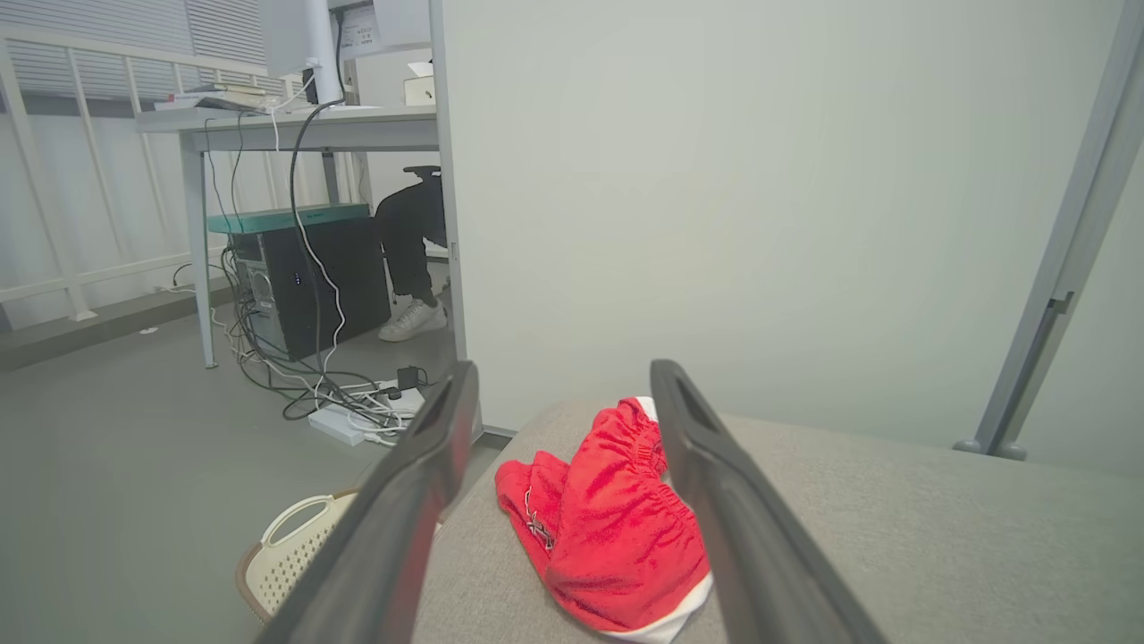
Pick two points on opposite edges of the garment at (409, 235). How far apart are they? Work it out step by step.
True size ≈ 46.1 cm
Edge pixels: (406, 187), (415, 296)
Size in the image = √((415 - 406)² + (296 - 187)²) = 109 px
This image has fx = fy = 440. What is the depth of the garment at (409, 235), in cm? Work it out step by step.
Distance = focal length × true size / size in the image = 440 × 46.1 / 109 = 186.1 cm
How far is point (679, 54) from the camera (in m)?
0.651
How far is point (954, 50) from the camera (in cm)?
54.6
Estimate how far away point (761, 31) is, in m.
0.609
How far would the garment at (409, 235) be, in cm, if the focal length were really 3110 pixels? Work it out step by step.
Distance = focal length × true size / size in the image = 3110 × 46.1 / 109 = 1315.3 cm
